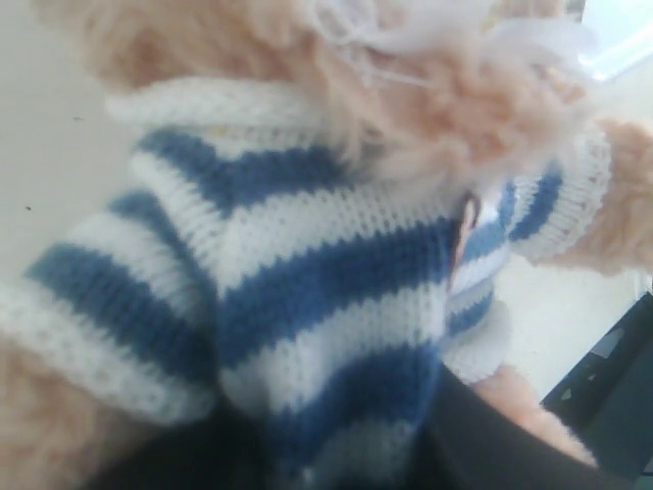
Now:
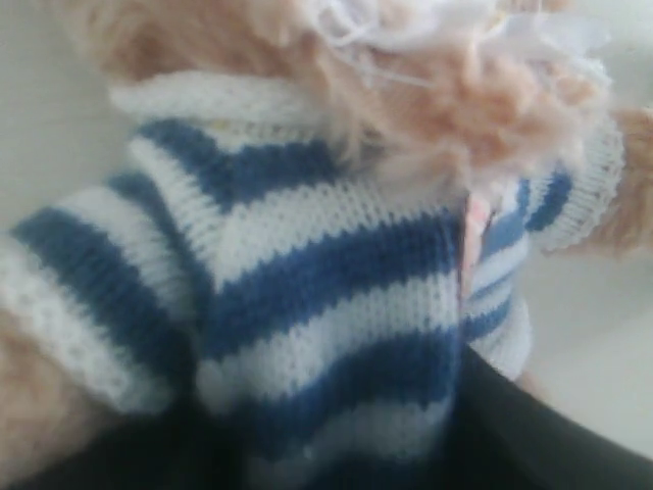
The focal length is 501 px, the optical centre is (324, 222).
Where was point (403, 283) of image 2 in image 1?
moved
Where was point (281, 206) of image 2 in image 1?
moved
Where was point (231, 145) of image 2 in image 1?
moved
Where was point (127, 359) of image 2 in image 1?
moved
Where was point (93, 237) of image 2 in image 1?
moved
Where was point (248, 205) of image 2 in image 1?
moved
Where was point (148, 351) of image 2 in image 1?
moved
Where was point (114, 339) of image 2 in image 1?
moved
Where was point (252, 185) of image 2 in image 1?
moved
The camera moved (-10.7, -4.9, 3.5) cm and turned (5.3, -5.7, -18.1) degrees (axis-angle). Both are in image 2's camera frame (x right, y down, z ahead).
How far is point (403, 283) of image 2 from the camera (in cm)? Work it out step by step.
Match in image 1: it moved, so can't triangulate
Depth ~ 8.0 cm
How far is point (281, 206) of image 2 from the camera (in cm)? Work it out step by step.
Match in image 1: it moved, so can't triangulate
Depth ~ 7.9 cm
